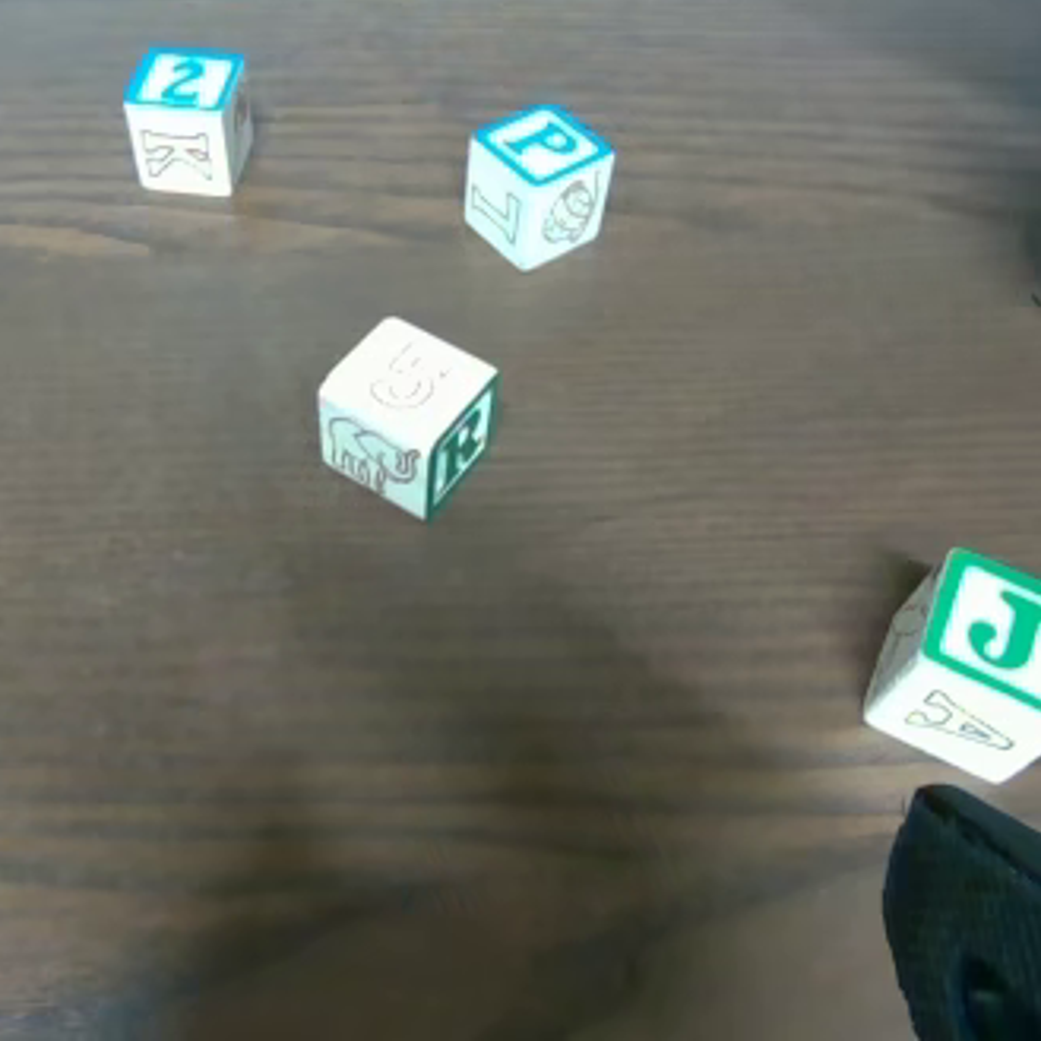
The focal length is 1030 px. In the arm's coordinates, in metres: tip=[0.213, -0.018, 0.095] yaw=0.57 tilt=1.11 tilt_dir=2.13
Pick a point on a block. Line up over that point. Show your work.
Block: at (988, 656)
Going straight down, the gripper lands at: (386, 1033)
Gap right in the image: about 0.112 m
Gap up in the image: about 0.060 m
Image right, in the arm's axes = (cos(yaw), sin(yaw)) = (cos(0.57), sin(0.57)) = (0.842, 0.540)
Image up, in the arm's axes = (-sin(yaw), cos(yaw)) = (-0.540, 0.842)
Move = gap right * image right + gap up * image up = 0.112 * (0.842, 0.540) + 0.060 * (-0.540, 0.842) = (0.062, 0.111) m
New position = tip + move = (0.213, -0.018) + (0.062, 0.111) = (0.275, 0.093) m
Length of the move = sqrt(0.062^2 + 0.111^2) = 0.127 m
Lined up before the move (within 0.02 m)? 0.127 >= 0.02, so no
